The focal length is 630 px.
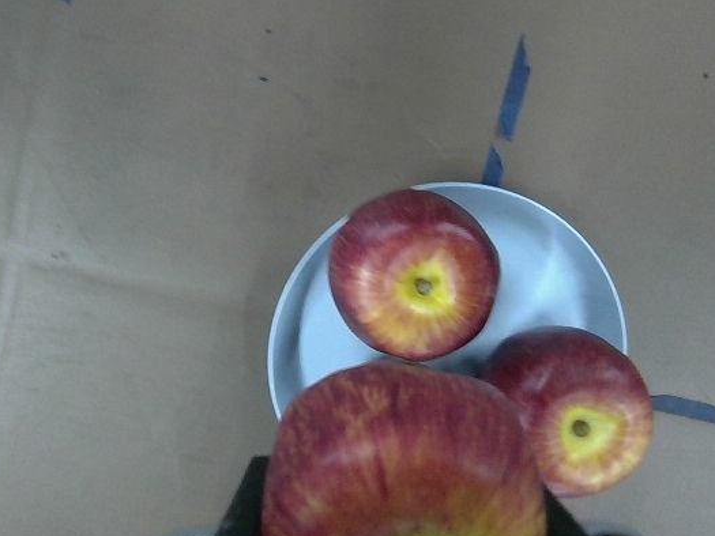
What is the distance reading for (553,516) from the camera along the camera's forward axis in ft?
0.403

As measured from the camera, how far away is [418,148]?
0.327 metres

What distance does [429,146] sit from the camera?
0.327 m

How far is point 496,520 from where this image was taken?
0.380 feet

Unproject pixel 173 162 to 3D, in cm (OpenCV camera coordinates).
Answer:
(-9.6, -5.5, 32.5)

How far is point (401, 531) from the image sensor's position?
114mm

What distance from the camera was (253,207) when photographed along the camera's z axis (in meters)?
0.329

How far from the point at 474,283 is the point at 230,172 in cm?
14.1

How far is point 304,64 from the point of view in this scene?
1.049ft

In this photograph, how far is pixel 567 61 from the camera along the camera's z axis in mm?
324

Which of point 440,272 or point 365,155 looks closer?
point 440,272

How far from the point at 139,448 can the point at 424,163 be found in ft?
0.718

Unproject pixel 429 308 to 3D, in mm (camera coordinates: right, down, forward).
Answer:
(30, 17, 267)

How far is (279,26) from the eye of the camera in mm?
317

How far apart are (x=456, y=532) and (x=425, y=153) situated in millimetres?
239

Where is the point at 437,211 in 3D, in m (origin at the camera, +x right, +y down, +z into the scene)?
(0.034, -0.024, 0.268)

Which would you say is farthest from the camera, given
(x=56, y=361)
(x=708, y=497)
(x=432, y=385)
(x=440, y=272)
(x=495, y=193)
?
(x=708, y=497)

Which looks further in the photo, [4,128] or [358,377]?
[4,128]

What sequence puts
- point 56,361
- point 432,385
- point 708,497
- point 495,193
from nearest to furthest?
point 432,385, point 495,193, point 56,361, point 708,497

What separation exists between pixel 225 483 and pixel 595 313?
0.725ft

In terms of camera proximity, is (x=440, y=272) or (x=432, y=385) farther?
(x=440, y=272)

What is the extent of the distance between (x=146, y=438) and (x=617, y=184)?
0.289 meters

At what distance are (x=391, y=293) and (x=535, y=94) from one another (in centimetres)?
14.1
